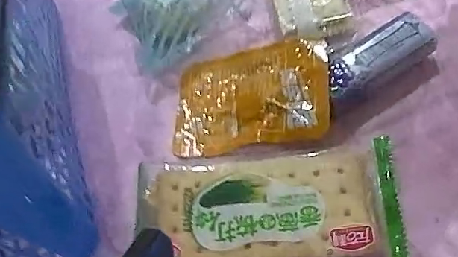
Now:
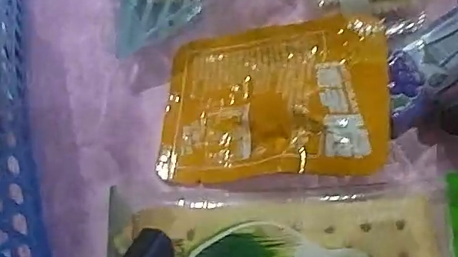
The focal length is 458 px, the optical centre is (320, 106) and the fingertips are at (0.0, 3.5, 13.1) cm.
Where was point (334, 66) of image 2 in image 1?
[292, 71]
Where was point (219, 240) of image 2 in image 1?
[217, 186]
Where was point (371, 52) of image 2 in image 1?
[317, 60]
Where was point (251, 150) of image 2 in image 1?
[238, 131]
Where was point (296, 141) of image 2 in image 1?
[267, 121]
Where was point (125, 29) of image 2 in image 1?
[146, 58]
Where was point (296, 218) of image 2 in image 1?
[269, 169]
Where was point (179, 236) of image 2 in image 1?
[189, 186]
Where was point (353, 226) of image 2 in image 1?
[307, 172]
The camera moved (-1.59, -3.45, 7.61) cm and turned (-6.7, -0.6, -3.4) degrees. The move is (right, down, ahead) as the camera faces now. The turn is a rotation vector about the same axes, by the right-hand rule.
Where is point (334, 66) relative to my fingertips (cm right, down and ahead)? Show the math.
Match in image 1: (292, 71)
Lens distortion: small
With the camera's turn undone = (292, 71) rotated by (6.7, 0.6, 3.4) degrees = (300, 15)
Parallax in y = 15 − 66 = -51 px
Pixels from centre = 15 − 106 = -91 px
Depth = (focal length × move down − pixels from centre × move ahead) ÷ parallax = (458 × (-3.45) − (-91) × 7.61) ÷ (-51) = (-1580.1 − (-692.51)) ÷ (-51) = -887.59 ÷ (-51) = 17.4 cm
Right of the camera = (x − centre x) × depth ÷ focal length = (334 − 320) × 17.4 ÷ 458 = 0.5 cm
Down from the camera = (y − centre y) × depth ÷ focal length = (66 − 106) × 17.4 ÷ 458 = -1.5 cm
From the fingertips = (right, down, depth) − fingertips = (0.5, -1.5, 17.4) − (0.0, 3.5, 13.1) = (0.5, -5.0, 4.3) cm
Would the fingertips close on that exact spot? no
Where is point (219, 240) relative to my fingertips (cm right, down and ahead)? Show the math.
Match in image 1: (217, 186)
Lens distortion: small
With the camera's turn undone = (217, 186) rotated by (6.7, 0.6, 3.4) degrees = (220, 126)
Parallax in y = 126 − 240 = -114 px
Pixels from centre = 126 − 106 = 20 px
Depth = (focal length × move down − pixels from centre × move ahead) ÷ parallax = (458 × (-3.45) − 20 × 7.61) ÷ (-114) = (-1580.1 − 152.2) ÷ (-114) = -1732.3 ÷ (-114) = 15.2 cm
Right of the camera ≈ -3.5 cm
Down from the camera ≈ 4.7 cm
From the fingertips = (right, down, depth) − fingertips = (-3.5, 4.7, 15.2) − (0.0, 3.5, 13.1) = (-3.5, 1.2, 2.1) cm
Would the fingertips close on that exact spot? no
